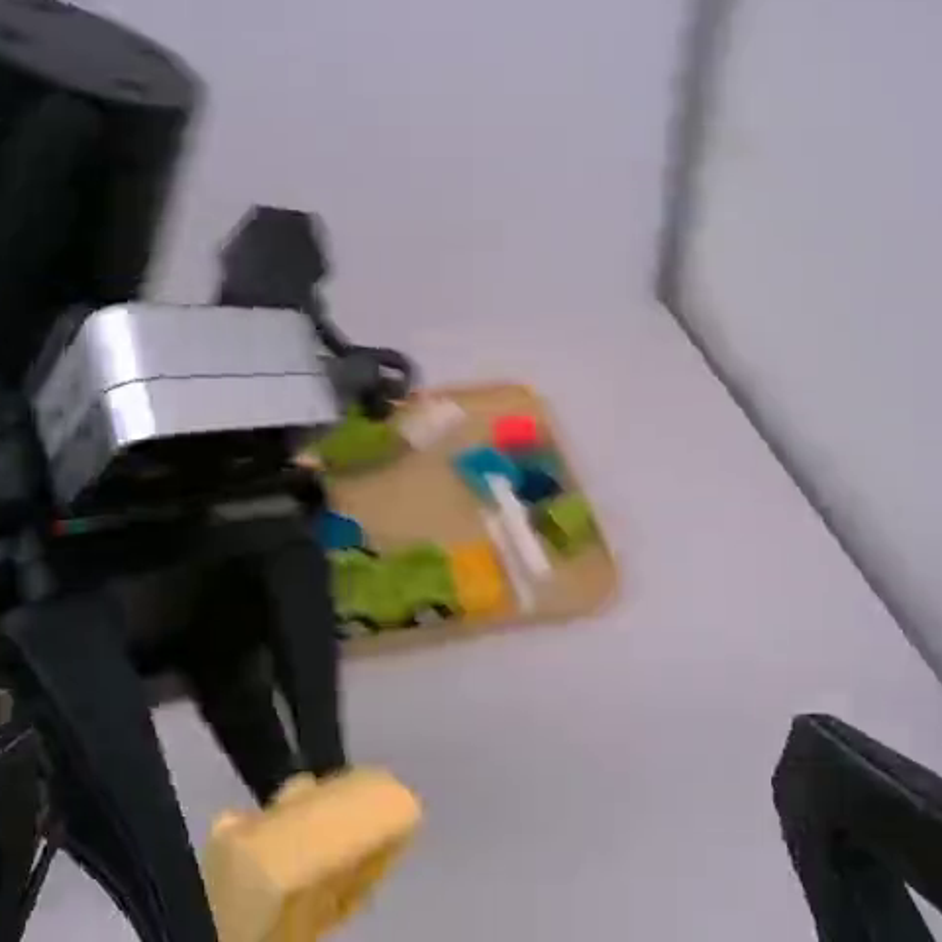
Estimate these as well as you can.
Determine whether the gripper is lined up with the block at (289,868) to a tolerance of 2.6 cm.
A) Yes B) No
B
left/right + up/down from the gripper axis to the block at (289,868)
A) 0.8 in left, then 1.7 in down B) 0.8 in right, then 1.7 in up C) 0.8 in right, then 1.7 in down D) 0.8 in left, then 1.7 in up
A
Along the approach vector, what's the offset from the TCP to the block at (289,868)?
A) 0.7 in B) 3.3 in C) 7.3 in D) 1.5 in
A
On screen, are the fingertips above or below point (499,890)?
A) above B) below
A
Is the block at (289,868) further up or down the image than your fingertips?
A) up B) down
B
